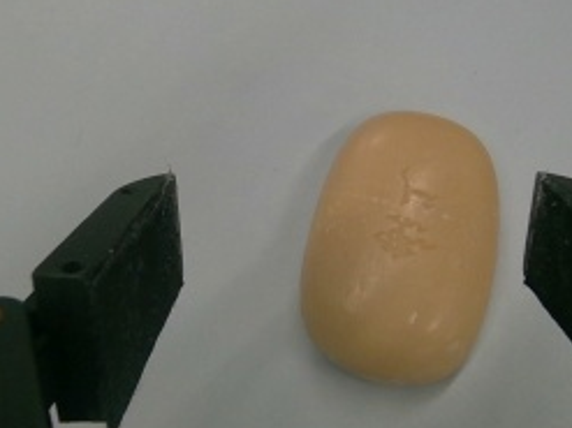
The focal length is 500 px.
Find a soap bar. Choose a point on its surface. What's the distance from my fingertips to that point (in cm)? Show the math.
Where the fingertips would meet: at (344, 209), depth ≈ 11.4 cm
Soap bar: at (401, 246), depth ≈ 14.7 cm
Ahead = object depth − fingertip depth = 14.7 − 11.4 = 3.3 cm
Right of the fingertips ≈ 2.0 cm
Down from the fingertips ≈ 1.3 cm
Distance = √(ahead² + right² + down²) = √(3.3² + 2.0² + 1.3²) = 4.1 cm
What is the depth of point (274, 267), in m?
0.17
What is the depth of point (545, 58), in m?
0.21
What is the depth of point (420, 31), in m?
0.22
